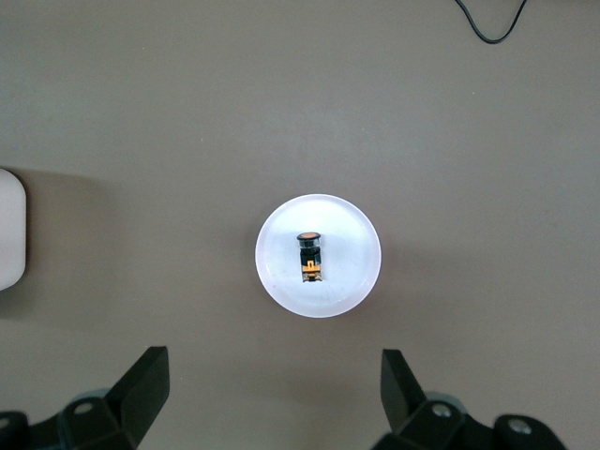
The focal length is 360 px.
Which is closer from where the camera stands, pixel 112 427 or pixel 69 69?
pixel 112 427

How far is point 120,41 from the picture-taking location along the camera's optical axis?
21.62 inches

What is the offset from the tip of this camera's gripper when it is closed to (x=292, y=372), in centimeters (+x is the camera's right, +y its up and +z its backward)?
(-0.6, -17.5, -41.9)

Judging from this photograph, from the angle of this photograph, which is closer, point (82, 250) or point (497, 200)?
point (497, 200)

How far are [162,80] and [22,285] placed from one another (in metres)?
0.421

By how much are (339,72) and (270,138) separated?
0.138 meters

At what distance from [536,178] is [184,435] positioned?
692mm

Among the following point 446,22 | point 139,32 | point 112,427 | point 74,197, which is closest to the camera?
point 112,427

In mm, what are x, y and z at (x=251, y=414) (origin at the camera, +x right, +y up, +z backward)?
(-84, -312, -597)

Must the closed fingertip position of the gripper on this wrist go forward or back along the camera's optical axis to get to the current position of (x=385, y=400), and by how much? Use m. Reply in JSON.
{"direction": "back", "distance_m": 0.025}

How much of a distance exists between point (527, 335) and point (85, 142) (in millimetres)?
746

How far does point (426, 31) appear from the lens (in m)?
0.509

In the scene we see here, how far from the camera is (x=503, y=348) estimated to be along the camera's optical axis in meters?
0.547

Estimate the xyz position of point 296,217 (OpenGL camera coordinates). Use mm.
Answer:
(-8, 14, -546)

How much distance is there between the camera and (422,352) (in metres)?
0.559

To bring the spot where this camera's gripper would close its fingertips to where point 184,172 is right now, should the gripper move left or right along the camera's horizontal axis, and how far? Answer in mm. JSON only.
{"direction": "left", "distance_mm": 172}

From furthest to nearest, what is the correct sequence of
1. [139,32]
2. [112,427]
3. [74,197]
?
[74,197], [139,32], [112,427]

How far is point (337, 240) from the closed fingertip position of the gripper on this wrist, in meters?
0.391

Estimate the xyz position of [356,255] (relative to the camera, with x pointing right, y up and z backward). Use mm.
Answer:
(82, -43, -546)

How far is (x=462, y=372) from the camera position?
0.557 m

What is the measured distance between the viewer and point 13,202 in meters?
0.557

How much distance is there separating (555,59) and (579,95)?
0.060 metres

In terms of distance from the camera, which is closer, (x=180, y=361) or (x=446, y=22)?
(x=446, y=22)

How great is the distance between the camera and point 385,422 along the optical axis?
0.577m

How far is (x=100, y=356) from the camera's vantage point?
611mm

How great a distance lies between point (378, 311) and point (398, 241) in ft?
0.372

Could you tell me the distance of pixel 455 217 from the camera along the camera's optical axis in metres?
0.533
